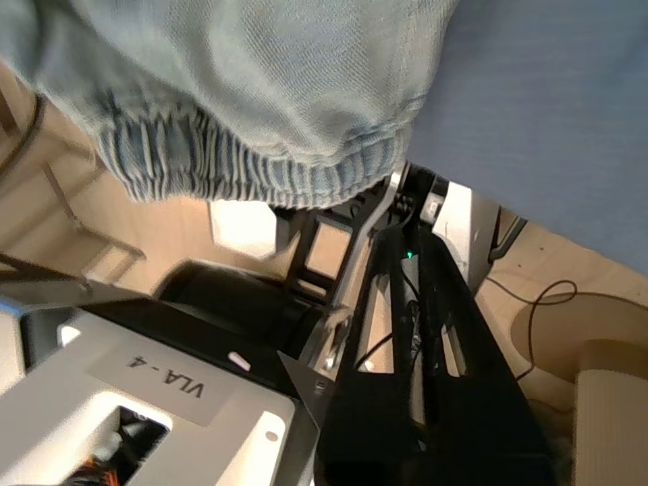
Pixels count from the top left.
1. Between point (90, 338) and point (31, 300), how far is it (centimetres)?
It's about 5.9 cm.
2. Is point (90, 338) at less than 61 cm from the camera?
yes
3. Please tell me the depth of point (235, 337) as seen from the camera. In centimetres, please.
Around 39.2 cm.
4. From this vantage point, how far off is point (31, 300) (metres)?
I'd say 0.365 m.
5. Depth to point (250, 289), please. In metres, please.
Close to 0.472 m.
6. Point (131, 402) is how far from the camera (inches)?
It's roughly 12.7 in from the lens.
